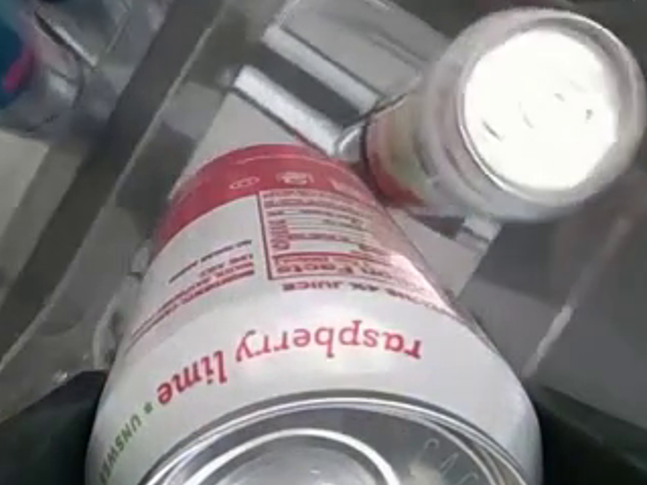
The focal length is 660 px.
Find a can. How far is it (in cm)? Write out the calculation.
Location: (315, 443)
Edges: (104, 395), (524, 395)
Apparent size = 524 - 104 = 420 px
Real size ≈ 5.7 cm
Distance = focal length * real size / apparent size = 660 * 5.7 / 420 = 9.0 cm
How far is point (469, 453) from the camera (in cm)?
8.4
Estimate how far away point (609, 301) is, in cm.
33.4
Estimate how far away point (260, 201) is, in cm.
12.5
